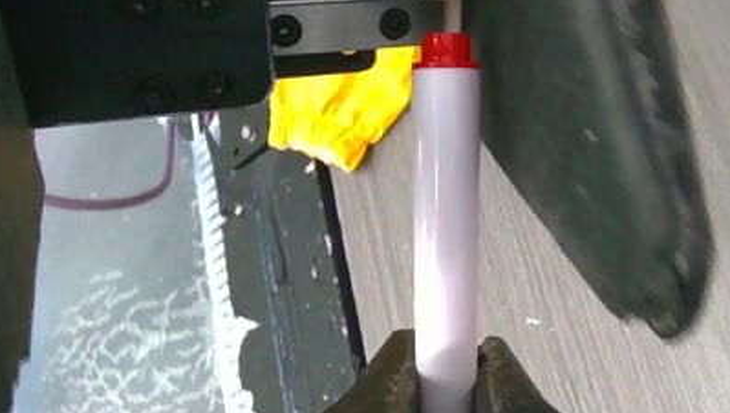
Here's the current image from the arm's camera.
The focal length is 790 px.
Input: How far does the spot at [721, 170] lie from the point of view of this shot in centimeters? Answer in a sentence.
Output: I'd estimate 31.7 cm.
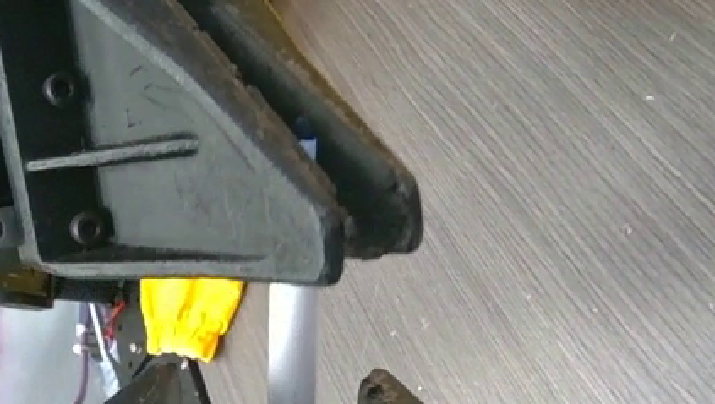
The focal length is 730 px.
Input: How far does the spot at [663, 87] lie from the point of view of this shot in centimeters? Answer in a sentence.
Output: I'd estimate 31.4 cm.
